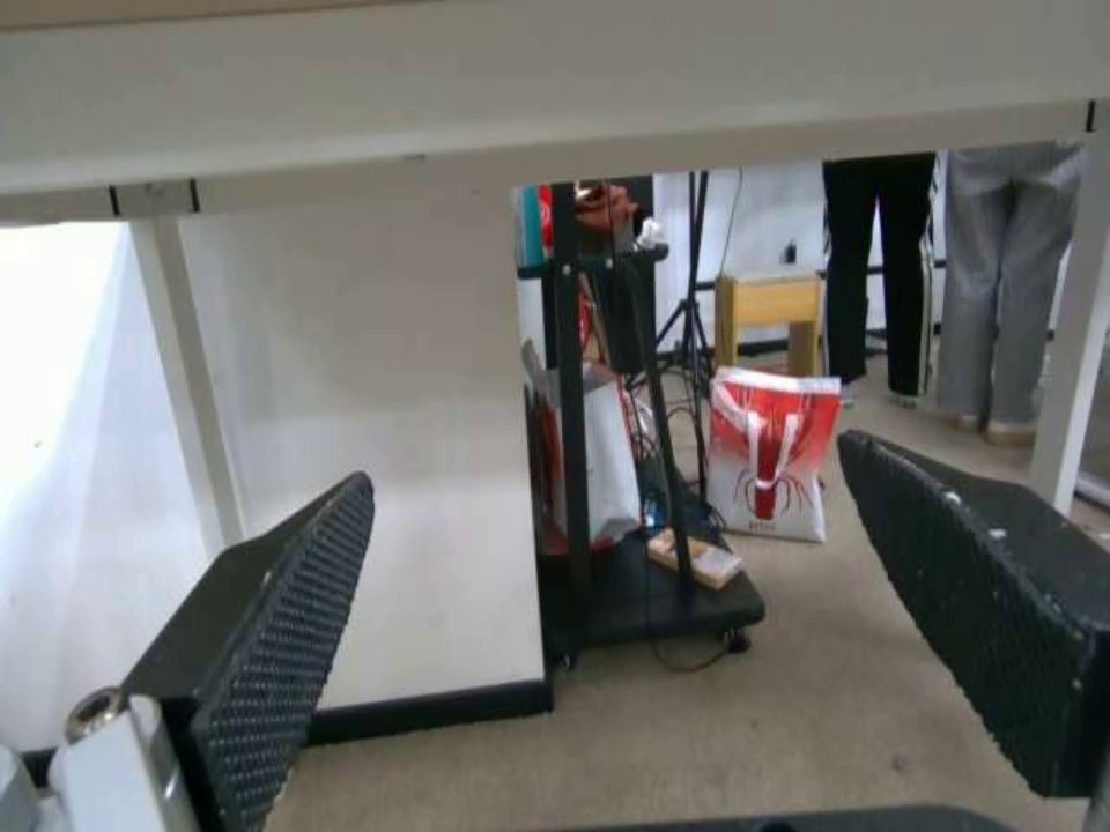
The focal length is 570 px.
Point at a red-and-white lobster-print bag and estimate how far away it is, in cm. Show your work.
Position in the image: (772, 425)
Opposite edges: (710, 448), (824, 459)
Span in the image = sqrt((824 - 710)^2 + (459 - 448)^2) = 115 px
True span ≈ 26.5 cm
Depth = focal length * true span / span in the image = 570 * 26.5 / 115 = 131.3 cm
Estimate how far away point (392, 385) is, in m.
0.845
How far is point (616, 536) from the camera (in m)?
1.236
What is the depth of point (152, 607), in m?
0.885
